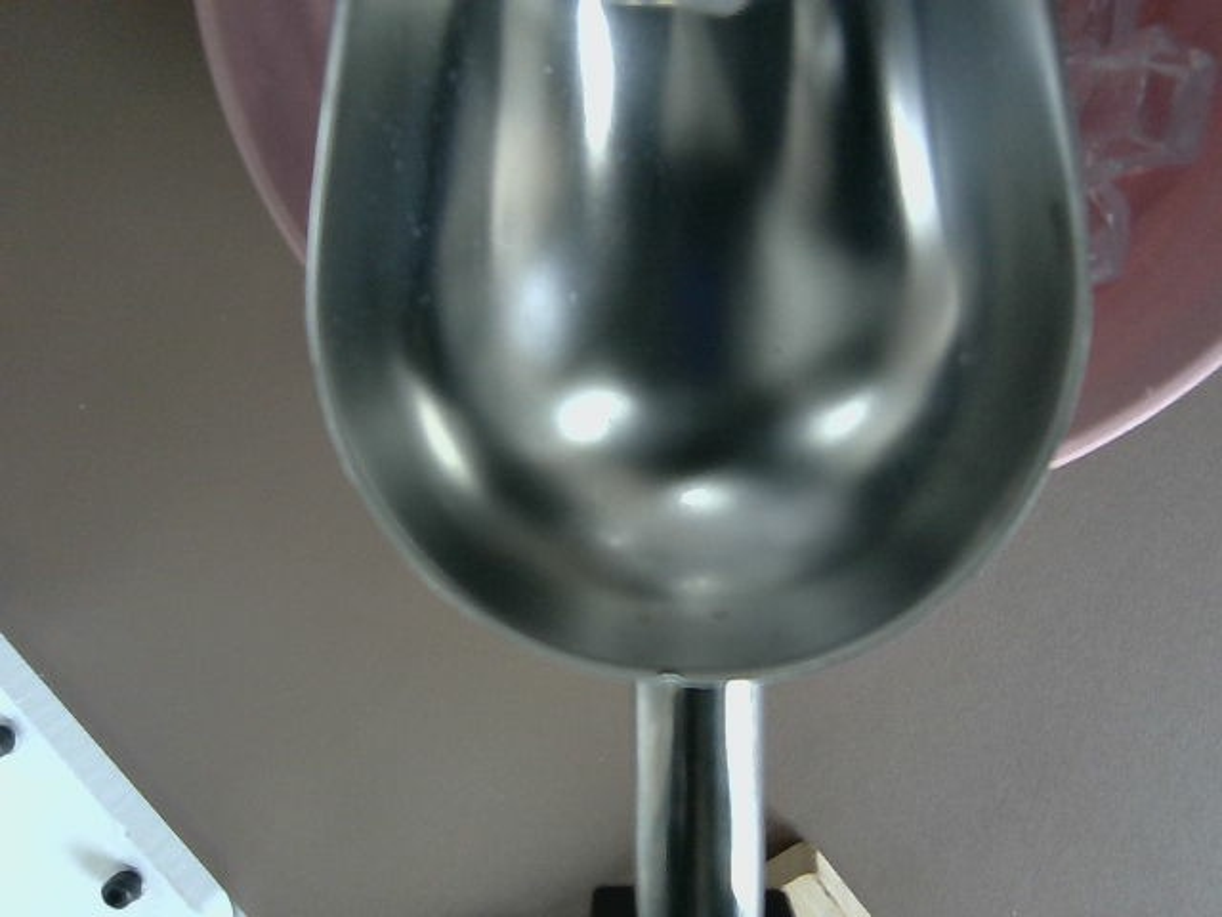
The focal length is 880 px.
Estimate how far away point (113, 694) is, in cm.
28.1
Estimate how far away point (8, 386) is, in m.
0.268
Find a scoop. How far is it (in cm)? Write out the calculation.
Pixel: (697, 295)
Opposite edges: (344, 458), (1049, 458)
Span in pixels = 1049 − 344 = 705 px
Physical span ≈ 9.6 cm
Depth = focal length × physical span ÷ span in pixels = 880 × 9.6 ÷ 705 = 12.0 cm
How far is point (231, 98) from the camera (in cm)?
14.7
